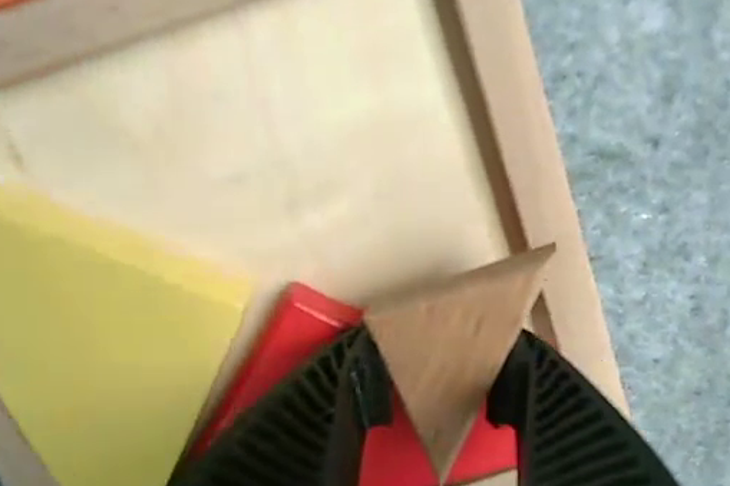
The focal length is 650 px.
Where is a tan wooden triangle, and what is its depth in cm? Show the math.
Position in the image: (445, 334)
Edge pixels: (379, 304), (500, 365)
Size in pixels = sqrt((500 - 379)**2 + (365 - 304)**2) = 136 px
Physical size ~ 2.2 cm
Depth = focal length * physical size / size in pixels = 650 * 2.2 / 136 = 10.5 cm
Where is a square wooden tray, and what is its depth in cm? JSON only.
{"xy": [299, 95], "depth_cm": 11.1}
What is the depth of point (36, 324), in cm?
11.3
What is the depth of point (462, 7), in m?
0.103
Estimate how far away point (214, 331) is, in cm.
11.6
